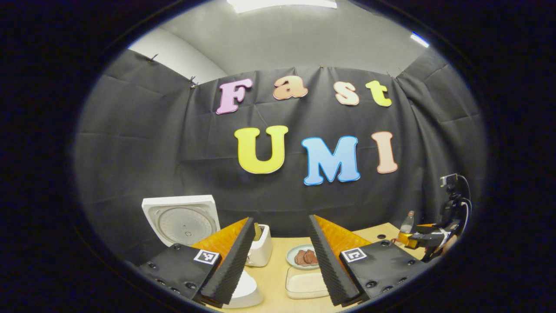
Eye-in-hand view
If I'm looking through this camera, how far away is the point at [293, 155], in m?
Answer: Around 0.873m
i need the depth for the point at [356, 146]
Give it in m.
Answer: Around 0.813m
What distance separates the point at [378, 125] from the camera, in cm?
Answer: Around 79.2cm
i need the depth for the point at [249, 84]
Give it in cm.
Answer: Around 98.0cm
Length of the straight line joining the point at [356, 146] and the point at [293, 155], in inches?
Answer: Around 17.0in
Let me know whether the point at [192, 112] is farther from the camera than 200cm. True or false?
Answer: False
